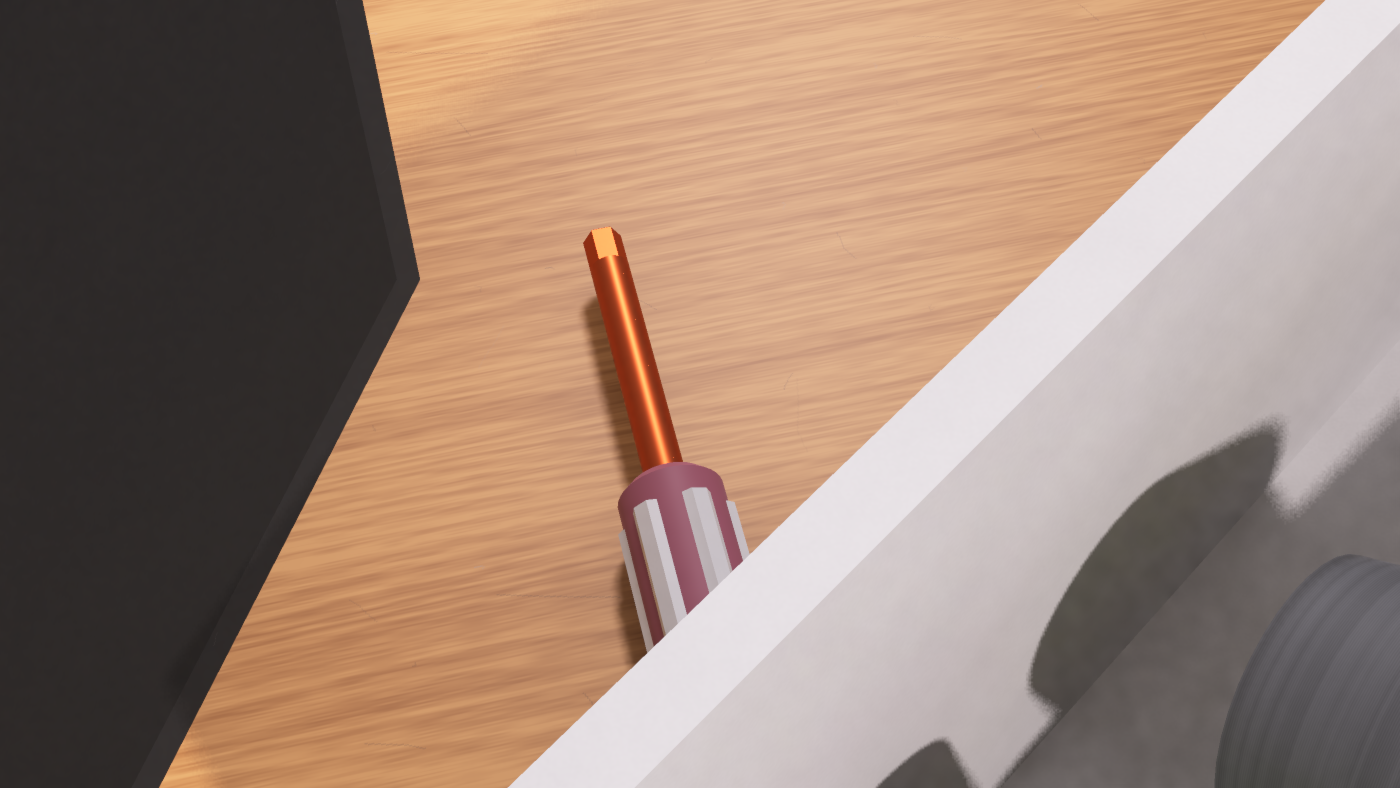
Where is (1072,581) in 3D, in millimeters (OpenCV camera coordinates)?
(68, 34, 367)

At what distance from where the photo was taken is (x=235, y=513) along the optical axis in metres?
0.336

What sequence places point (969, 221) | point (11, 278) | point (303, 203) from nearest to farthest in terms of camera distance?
point (11, 278)
point (303, 203)
point (969, 221)

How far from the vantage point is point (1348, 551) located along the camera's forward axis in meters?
0.457

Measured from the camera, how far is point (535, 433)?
19.03 inches

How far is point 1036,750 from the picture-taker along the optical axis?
0.430 m

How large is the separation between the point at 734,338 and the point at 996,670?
0.158 m

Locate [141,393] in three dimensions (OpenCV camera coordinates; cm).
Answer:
(-8.1, 0.0, 29.2)

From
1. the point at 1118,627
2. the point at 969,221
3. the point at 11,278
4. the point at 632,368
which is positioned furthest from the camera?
the point at 969,221

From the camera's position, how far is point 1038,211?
521 millimetres

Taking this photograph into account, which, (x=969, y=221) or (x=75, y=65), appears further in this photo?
(x=969, y=221)

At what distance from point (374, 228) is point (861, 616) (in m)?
0.132

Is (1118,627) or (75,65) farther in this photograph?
(1118,627)

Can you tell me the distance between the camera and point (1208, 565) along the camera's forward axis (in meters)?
0.456

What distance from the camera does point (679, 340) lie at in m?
0.499

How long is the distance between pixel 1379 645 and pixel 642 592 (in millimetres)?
175

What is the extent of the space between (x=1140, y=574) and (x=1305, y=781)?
0.347 feet

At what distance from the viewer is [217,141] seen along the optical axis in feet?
0.970

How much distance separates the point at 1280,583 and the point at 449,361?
0.665 feet

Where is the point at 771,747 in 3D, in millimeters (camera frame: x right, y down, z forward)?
(10, 49, 282)

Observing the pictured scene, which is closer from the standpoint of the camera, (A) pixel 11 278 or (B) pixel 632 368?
(A) pixel 11 278

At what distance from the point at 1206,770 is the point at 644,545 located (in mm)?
128

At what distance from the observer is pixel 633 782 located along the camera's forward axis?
24.7cm
